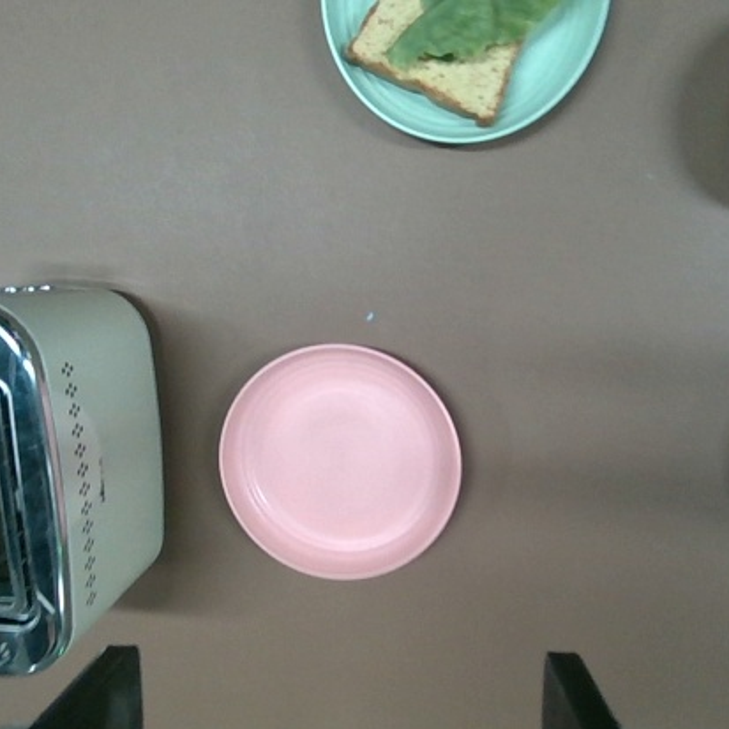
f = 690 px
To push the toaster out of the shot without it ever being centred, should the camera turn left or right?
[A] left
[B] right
B
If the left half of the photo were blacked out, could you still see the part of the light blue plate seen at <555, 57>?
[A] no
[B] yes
B
